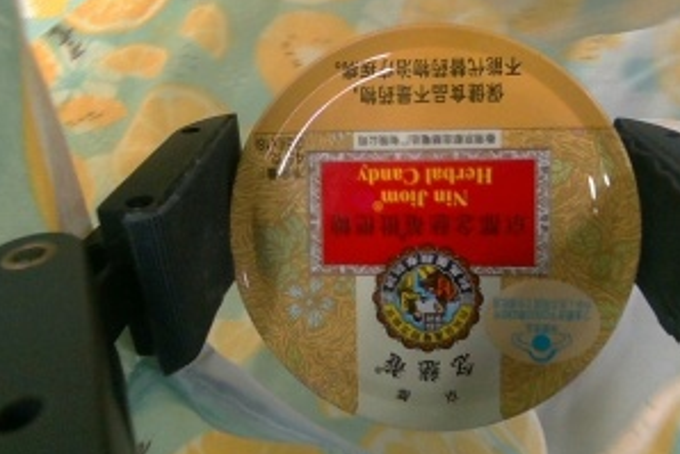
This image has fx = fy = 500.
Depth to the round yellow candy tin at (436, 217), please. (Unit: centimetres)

Looks like 7.8 cm.

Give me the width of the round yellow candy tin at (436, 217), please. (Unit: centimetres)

It's about 6.6 cm across.

